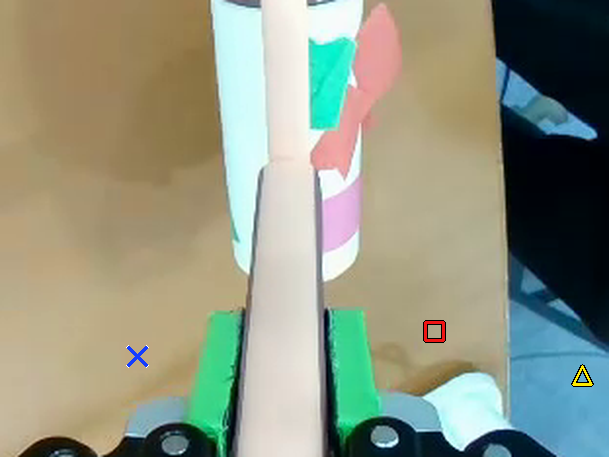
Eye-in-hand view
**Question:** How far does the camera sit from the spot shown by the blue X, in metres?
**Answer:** 0.317 m

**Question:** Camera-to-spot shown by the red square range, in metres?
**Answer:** 0.405 m

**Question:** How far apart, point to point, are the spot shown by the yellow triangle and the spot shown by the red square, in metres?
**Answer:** 1.880 m

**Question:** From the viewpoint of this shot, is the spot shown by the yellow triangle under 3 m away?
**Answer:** yes

